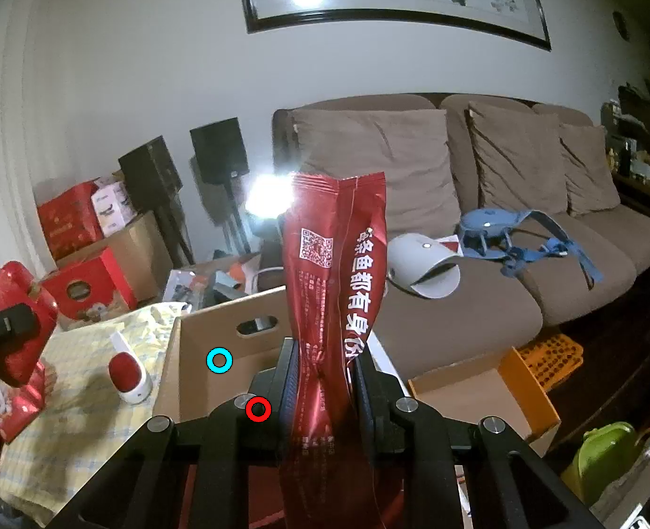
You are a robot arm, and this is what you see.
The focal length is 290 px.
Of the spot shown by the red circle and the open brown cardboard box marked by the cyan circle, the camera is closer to the spot shown by the red circle.
